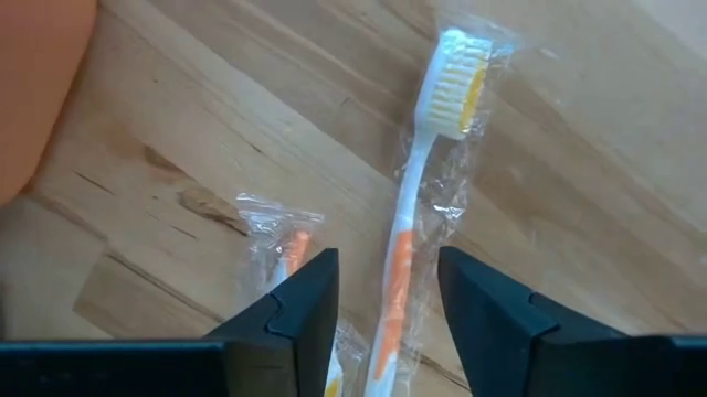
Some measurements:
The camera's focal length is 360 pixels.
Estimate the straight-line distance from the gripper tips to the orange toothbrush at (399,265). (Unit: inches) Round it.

1 in

